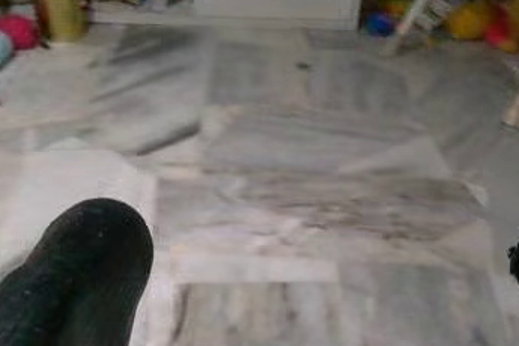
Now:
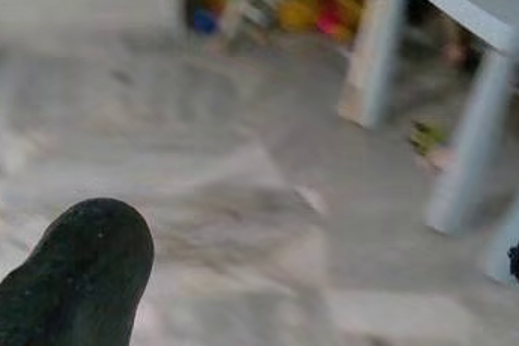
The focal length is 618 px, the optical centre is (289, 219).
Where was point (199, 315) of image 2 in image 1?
[375, 277]
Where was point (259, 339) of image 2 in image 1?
[429, 305]
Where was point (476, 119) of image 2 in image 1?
out of view
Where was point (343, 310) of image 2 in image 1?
[507, 293]
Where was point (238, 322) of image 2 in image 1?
[410, 288]
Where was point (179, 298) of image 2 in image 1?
[358, 260]
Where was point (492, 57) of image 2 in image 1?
out of view
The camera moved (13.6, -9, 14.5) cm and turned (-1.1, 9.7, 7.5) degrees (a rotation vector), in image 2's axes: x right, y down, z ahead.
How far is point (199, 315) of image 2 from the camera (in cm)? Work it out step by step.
Match in image 1: (375, 277)
Lens distortion: small
Corrected for the turn = (375, 277) rotated by (1.1, -9.7, -7.5) degrees = (276, 260)
Shift in x = 276 − 199 = 77 px
Pixels from centre = 276 − 289 = -13 px
Depth = (focal length × move right − pixels from centre × move ahead) ÷ shift = (618 × 13.6 − (-13) × 14.5) ÷ 77 = (8404.8 − (-188.5)) ÷ 77 = 8593.3 ÷ 77 = 111.6 cm
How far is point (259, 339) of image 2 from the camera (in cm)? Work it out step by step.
Match in image 1: (429, 305)
Lens distortion: small
Corrected for the turn = (429, 305) rotated by (1.1, -9.7, -7.5) degrees = (331, 279)
Shift in x = 331 − 259 = 72 px
Pixels from centre = 331 − 289 = 42 px
Depth = (focal length × move right − pixels from centre × move ahead) ÷ shift = (618 × 13.6 − 42 × 14.5) ÷ 72 = (8404.8 − 609) ÷ 72 = 7795.8 ÷ 72 = 108.3 cm
